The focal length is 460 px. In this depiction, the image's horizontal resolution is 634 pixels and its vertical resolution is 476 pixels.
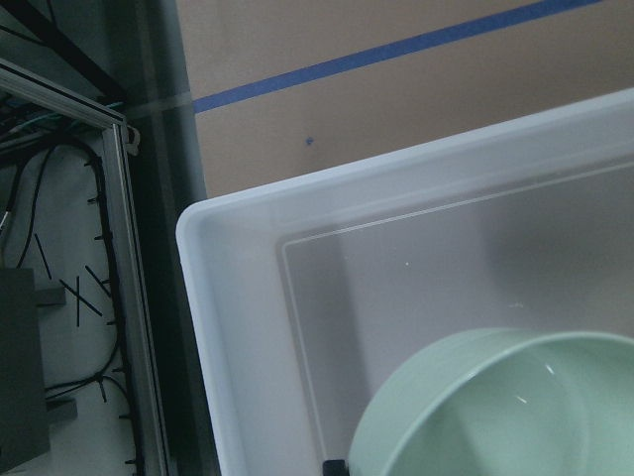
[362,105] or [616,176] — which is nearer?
[616,176]

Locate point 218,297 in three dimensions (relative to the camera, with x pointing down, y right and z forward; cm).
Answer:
(2.9, -5.0, 23.2)

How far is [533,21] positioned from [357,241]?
0.555ft

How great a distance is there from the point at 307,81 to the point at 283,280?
13.4 cm

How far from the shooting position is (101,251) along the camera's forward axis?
1.214 m

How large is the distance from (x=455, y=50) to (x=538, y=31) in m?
0.048

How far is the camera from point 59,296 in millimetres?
1240

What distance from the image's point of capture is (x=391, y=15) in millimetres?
297

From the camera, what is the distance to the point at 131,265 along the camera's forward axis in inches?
46.80

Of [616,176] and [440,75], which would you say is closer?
[616,176]

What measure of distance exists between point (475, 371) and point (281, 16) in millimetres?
265

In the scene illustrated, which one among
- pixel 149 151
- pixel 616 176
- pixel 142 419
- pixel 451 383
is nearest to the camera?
pixel 451 383

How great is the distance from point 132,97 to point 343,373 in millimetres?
1260

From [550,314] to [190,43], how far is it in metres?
0.300

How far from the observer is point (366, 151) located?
0.297m

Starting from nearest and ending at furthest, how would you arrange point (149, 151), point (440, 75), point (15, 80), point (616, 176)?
point (616, 176) < point (440, 75) < point (15, 80) < point (149, 151)

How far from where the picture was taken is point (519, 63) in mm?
276

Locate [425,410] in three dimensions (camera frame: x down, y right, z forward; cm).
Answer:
(5.6, 3.6, 15.2)

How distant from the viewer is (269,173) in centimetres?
31.3

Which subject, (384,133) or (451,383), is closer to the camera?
(451,383)

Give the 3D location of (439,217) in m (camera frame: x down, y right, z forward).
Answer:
(-0.014, 0.075, 0.282)

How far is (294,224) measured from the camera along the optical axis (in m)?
0.302

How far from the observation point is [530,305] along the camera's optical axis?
0.875ft
